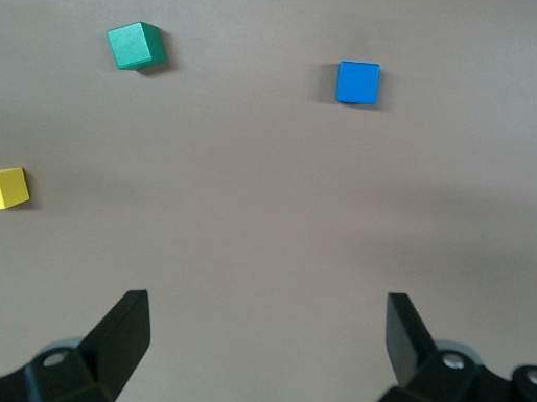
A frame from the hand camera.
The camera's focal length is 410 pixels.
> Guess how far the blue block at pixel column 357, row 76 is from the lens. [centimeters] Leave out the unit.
49.7
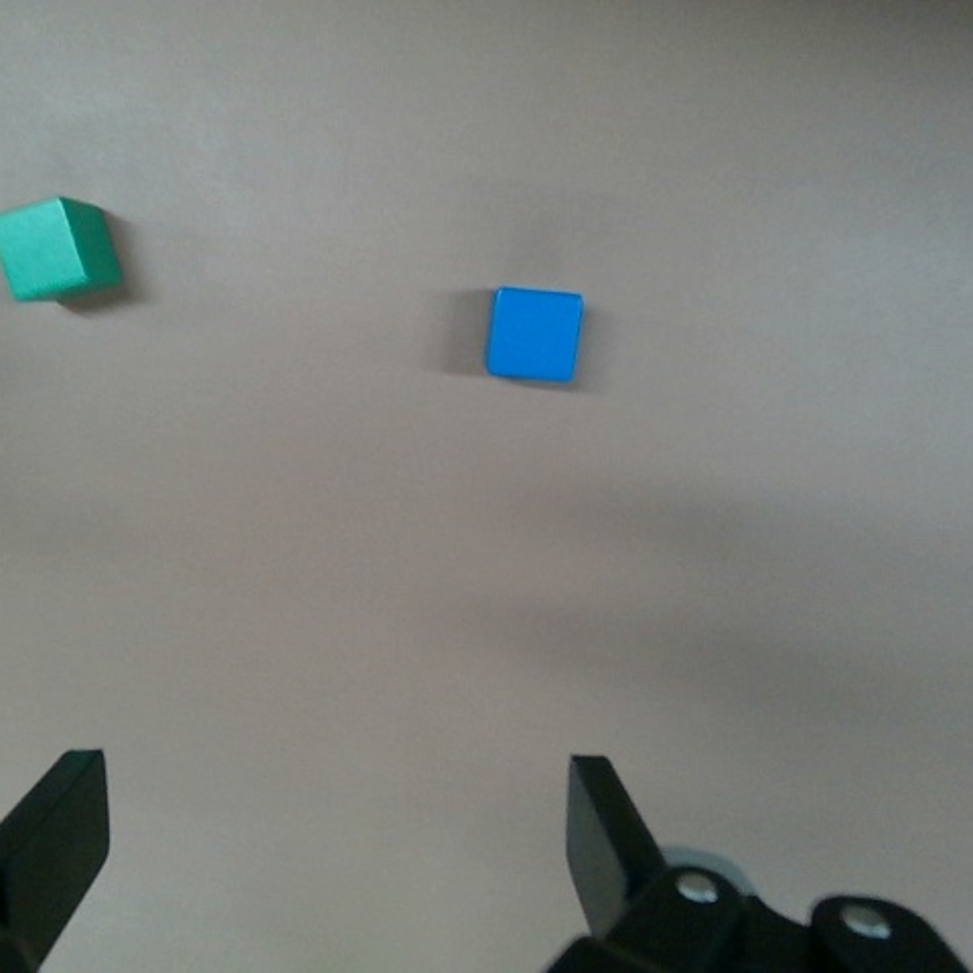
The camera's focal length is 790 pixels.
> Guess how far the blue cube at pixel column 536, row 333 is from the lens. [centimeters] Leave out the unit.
44.5
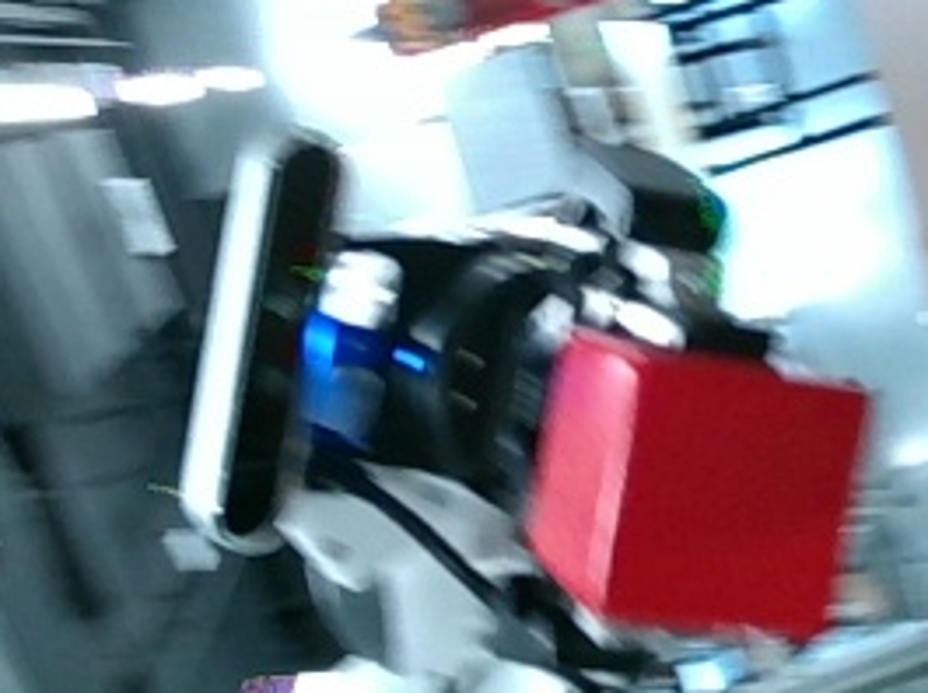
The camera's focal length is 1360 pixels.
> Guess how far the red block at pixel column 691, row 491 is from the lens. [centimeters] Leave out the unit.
20.2
